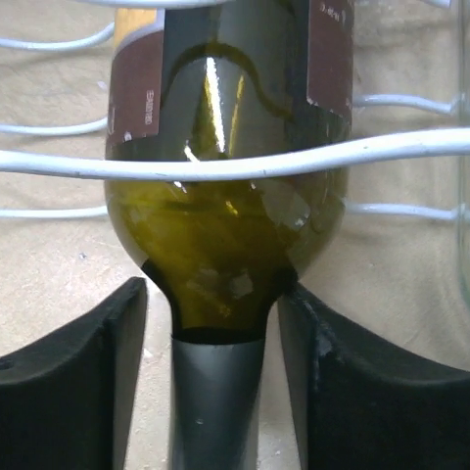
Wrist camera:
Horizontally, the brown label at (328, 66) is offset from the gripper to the right.
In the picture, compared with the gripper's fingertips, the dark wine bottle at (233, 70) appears higher.
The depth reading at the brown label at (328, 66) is 4.1 inches.
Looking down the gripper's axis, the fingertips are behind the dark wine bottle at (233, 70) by 0.4 inches.
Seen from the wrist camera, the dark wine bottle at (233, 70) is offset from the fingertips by 0.2 inches right.
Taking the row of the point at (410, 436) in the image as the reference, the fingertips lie above it.
